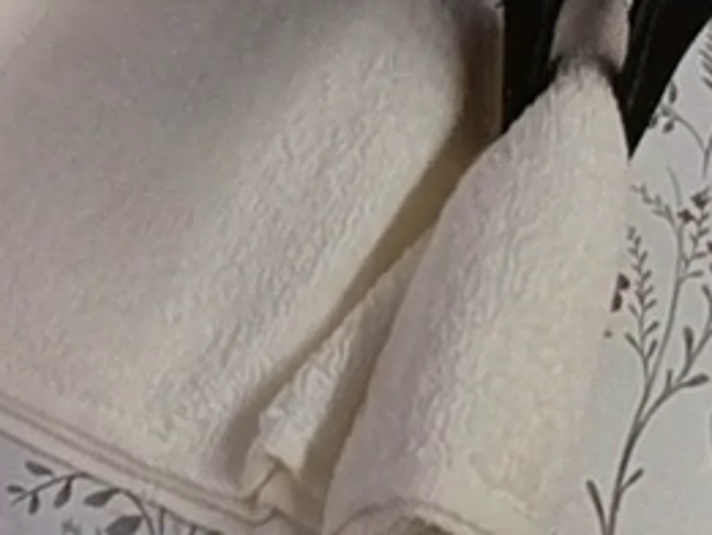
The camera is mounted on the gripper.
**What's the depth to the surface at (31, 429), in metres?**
0.169 m.

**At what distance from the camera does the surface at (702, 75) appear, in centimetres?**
23.3 cm.

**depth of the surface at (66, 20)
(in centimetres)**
21.9 cm.

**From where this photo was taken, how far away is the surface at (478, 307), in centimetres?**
14.5 cm.

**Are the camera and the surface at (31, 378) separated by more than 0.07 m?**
Yes.

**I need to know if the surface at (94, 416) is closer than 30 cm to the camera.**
Yes.

